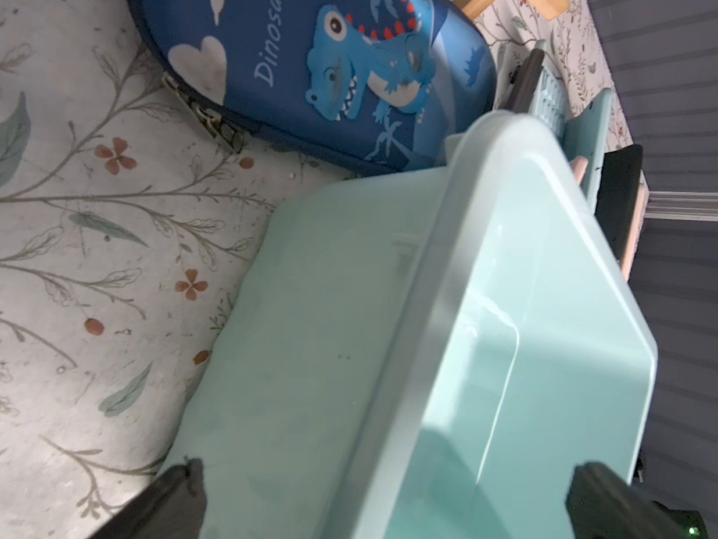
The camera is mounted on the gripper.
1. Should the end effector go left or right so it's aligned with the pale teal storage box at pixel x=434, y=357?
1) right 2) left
1
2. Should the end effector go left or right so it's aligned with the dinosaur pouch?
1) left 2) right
1
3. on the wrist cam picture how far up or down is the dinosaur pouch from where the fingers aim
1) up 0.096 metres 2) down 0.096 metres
1
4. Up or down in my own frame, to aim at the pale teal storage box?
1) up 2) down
1
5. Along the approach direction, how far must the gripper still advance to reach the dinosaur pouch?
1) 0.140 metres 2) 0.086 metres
1
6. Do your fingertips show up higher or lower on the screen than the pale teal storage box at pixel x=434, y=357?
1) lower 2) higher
1
